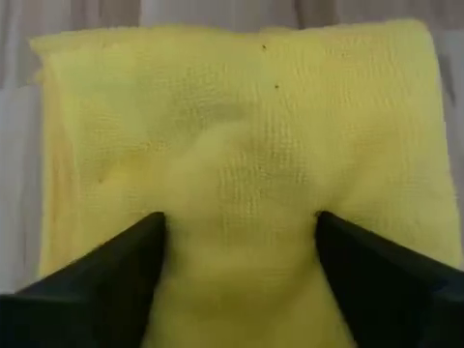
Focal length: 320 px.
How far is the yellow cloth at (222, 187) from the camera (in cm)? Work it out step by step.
Physical size ~ 13.4 cm
Endpoints: (45, 194), (450, 180)
Apparent size = sqrt((450 - 45)**2 + (194 - 180)**2) = 405 px
Depth = focal length * physical size / apparent size = 320 * 13.4 / 405 = 10.6 cm
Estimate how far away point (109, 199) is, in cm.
10.3
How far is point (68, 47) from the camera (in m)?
0.112
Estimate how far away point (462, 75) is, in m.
0.114
